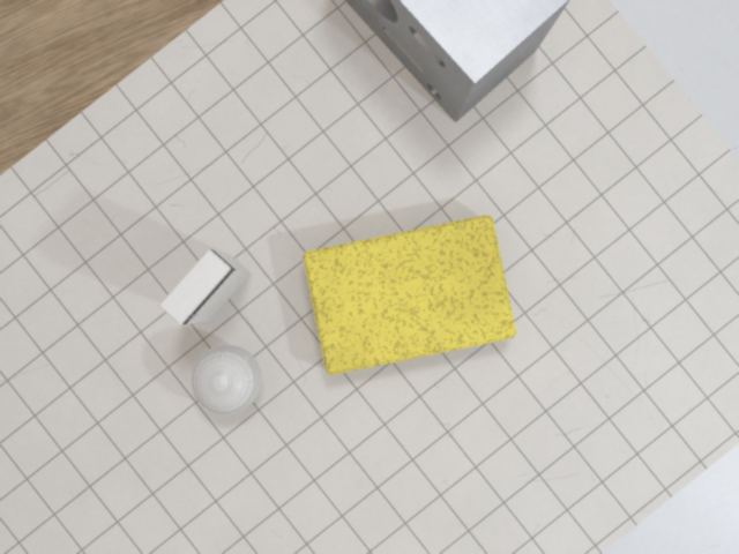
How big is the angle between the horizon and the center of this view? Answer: 89°
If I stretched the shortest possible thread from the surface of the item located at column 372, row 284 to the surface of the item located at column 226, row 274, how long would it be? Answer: 3 cm
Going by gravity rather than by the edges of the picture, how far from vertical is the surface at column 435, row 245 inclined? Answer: 90°
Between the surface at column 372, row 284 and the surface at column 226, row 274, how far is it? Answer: 9 cm
